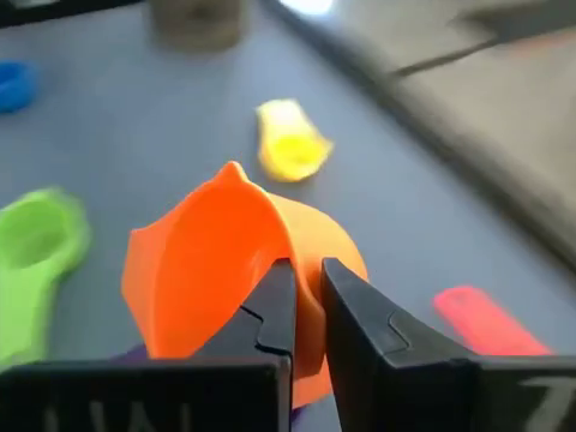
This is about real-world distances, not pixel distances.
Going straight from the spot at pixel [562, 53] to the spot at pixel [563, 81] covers 0.31 m.
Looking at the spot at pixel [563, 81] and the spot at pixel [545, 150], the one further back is the spot at pixel [563, 81].
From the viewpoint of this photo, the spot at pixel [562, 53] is 2.32 m away.
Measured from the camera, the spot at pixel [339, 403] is 0.09 m away.
